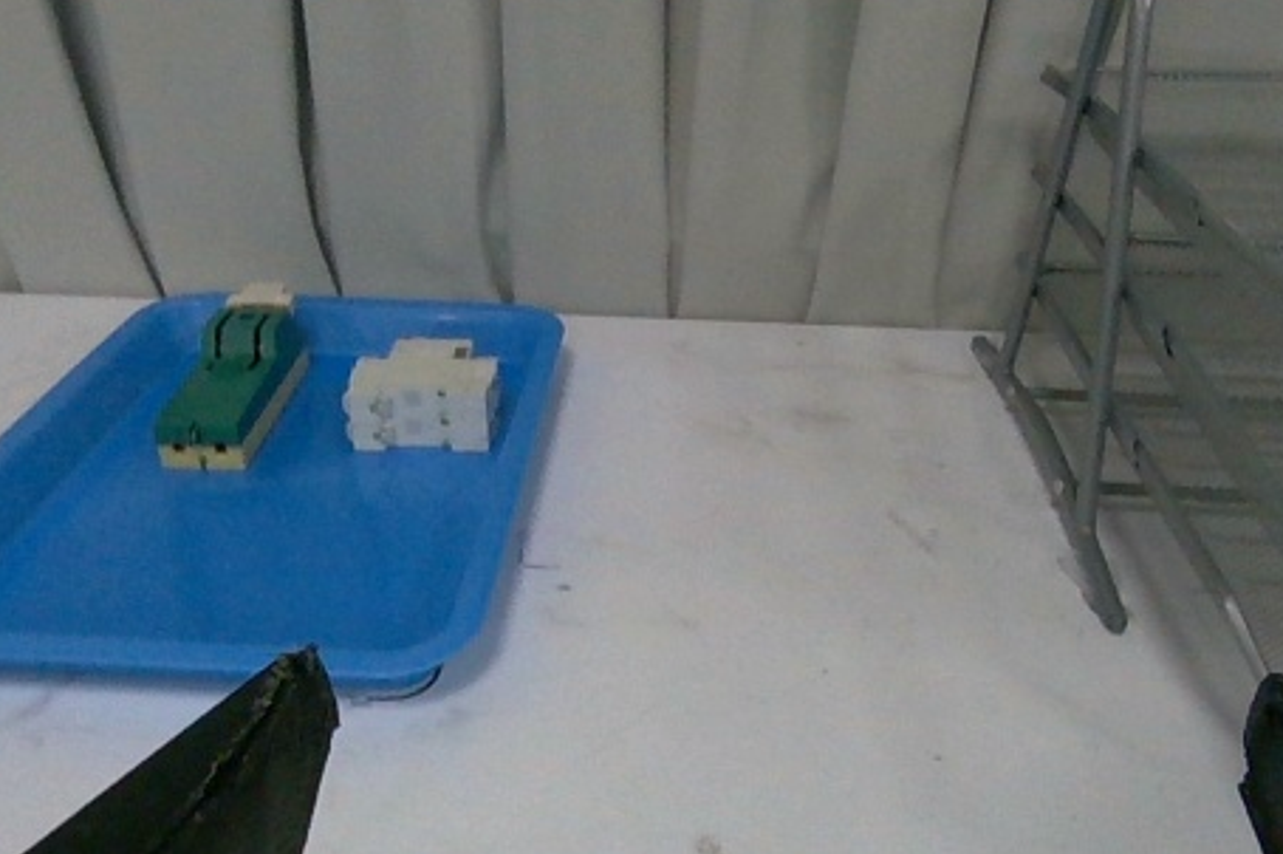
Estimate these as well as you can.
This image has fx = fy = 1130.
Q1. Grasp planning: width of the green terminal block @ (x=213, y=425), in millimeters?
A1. 51 mm wide.

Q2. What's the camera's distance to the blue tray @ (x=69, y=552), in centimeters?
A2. 53.2 cm.

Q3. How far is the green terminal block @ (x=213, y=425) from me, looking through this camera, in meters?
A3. It's roughly 0.582 m from the lens.

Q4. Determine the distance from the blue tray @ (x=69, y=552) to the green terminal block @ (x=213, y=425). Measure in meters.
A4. 0.092 m or so.

